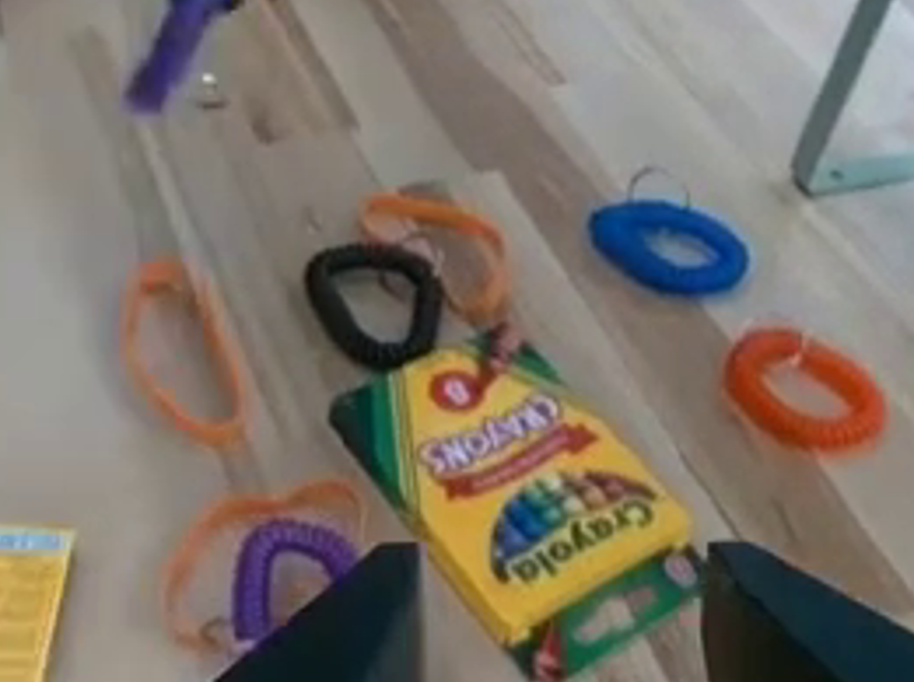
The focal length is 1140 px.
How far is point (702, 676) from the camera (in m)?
0.322
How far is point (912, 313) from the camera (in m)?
0.435
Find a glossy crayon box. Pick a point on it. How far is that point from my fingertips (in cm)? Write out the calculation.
Where the fingertips would meet: pixel (588, 575), depth ≈ 10.9 cm
Glossy crayon box: pixel (544, 515), depth ≈ 33.9 cm
Forward = object depth - fingertip depth = 33.9 - 10.9 = 23.0 cm
Right of the fingertips ≈ 0.9 cm
Down from the fingertips ≈ 2.1 cm
Straight-line distance = sqrt(forward^2 + right^2 + down^2) = sqrt(23.0^2 + 0.9^2 + 2.1^2) = 23.1 cm
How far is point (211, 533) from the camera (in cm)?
33.4
